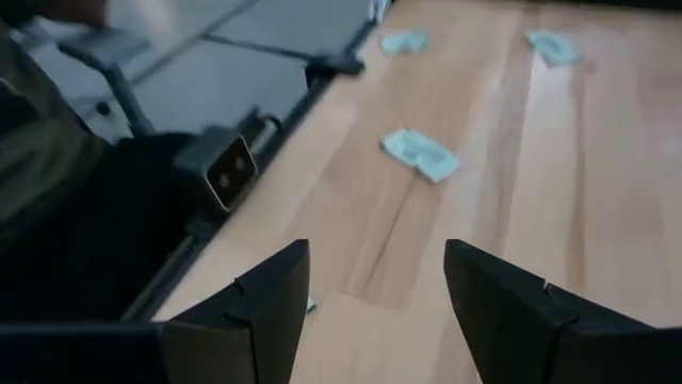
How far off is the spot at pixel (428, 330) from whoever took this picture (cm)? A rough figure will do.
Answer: The spot at pixel (428, 330) sits about 19 cm away.
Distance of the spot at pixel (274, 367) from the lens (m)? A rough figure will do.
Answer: It's 0.07 m away.
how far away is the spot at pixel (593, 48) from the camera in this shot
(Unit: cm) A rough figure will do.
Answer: Its depth is about 37 cm.
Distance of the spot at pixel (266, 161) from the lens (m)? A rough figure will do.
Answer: About 0.29 m from the camera.
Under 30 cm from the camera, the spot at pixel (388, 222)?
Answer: Yes.
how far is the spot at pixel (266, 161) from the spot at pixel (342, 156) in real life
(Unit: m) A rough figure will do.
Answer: 0.06 m
